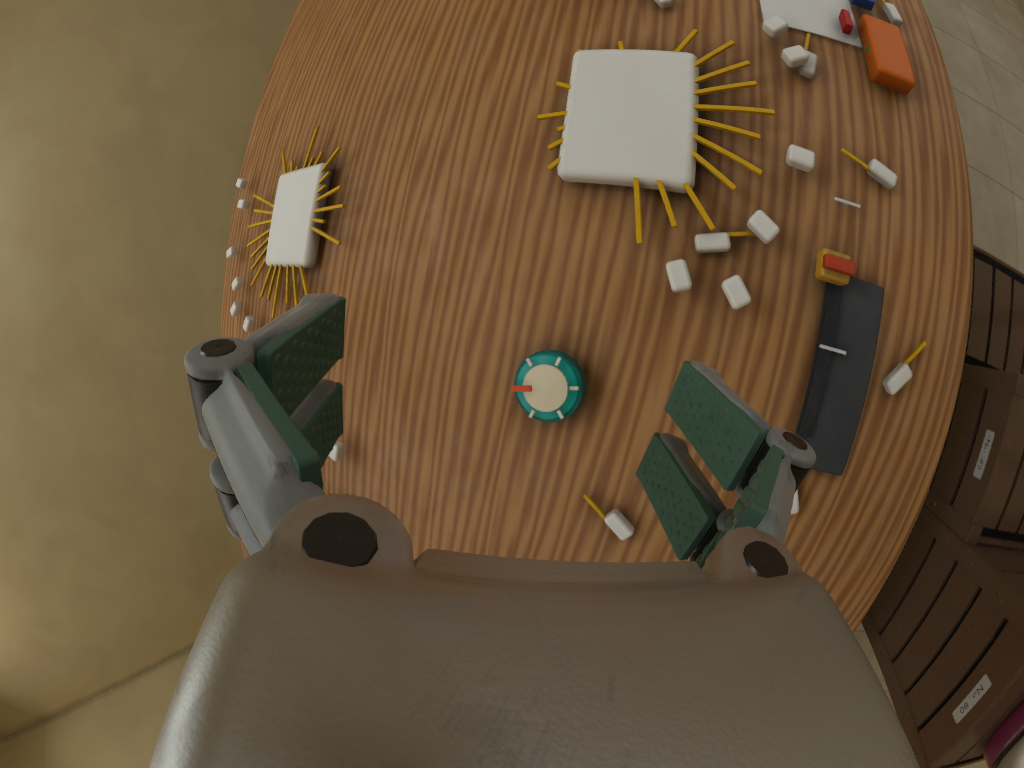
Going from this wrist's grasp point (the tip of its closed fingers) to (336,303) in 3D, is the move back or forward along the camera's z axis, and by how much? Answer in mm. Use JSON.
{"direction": "back", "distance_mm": 25}

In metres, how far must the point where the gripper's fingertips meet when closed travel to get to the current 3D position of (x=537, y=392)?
0.232

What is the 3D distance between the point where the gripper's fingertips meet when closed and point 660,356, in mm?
250

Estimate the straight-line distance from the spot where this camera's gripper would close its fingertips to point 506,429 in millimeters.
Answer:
286

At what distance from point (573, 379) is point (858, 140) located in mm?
386

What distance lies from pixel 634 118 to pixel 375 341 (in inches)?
15.31

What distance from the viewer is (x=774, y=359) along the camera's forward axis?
0.293m

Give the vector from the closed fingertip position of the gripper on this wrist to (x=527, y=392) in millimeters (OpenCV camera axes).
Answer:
(15, 4, 236)

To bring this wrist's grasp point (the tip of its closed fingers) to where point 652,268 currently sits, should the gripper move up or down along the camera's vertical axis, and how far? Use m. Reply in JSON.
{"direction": "up", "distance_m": 0.109}

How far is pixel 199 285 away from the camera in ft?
4.567

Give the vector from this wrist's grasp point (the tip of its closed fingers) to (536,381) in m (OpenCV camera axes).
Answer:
(0.023, -0.007, 0.230)

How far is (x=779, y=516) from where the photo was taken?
0.060 metres

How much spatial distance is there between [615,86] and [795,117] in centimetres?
18.2

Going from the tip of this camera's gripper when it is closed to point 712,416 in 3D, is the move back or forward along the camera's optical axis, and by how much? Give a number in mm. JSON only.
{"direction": "back", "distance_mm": 23}

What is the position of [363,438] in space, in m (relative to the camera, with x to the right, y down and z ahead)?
(-0.203, 0.075, 0.505)

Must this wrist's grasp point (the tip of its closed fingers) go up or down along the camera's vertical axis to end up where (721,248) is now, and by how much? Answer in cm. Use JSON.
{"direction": "up", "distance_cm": 12.1}

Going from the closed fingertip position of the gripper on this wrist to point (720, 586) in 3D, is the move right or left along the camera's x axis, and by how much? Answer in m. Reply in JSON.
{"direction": "right", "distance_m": 0.026}

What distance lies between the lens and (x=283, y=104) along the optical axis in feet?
1.719

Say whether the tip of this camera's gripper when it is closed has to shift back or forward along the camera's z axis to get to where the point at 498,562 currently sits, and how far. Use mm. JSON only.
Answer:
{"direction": "back", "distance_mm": 86}

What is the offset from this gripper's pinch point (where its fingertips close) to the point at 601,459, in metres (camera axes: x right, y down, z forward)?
(0.089, 0.070, 0.244)
